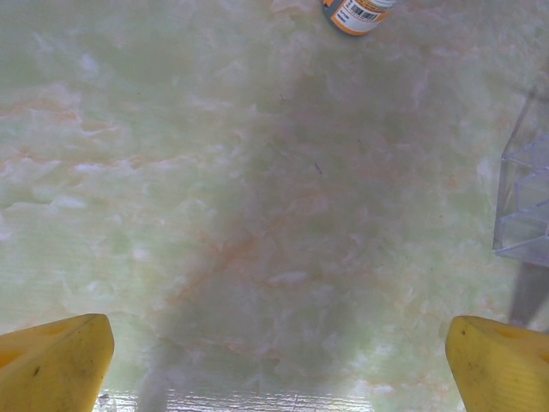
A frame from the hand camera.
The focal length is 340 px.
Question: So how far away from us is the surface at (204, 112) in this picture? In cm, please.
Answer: 24.7 centimeters

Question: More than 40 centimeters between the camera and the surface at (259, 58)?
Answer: no

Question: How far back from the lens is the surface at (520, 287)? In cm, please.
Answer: 32.3 centimeters

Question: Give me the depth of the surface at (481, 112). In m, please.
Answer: 0.323 meters

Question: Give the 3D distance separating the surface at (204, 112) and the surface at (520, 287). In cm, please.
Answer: 33.3 centimeters

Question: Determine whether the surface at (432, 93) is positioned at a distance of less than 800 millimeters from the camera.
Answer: yes

